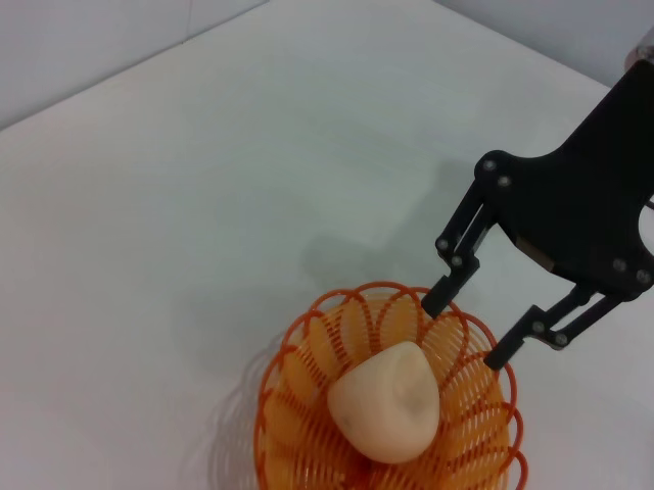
distance camera pixel column 581, row 412
[centimetres] A rough figure will do. Spell it out.

Forty-one centimetres

Where along the depth axis is pixel column 307, row 475, counting from the camera (centimetres)? A rough figure will do. Spell it out.

Thirty-one centimetres

Pixel column 252, row 167 closer than 27 centimetres to the lens? Yes or no?

No

What's the distance to pixel column 520, row 116 from the camera position (centimetres)? A rough figure will do. Spell it out.

Sixty-seven centimetres

Which of pixel column 403, row 167 and pixel column 563, row 359 is the camera farther from?

Pixel column 403, row 167

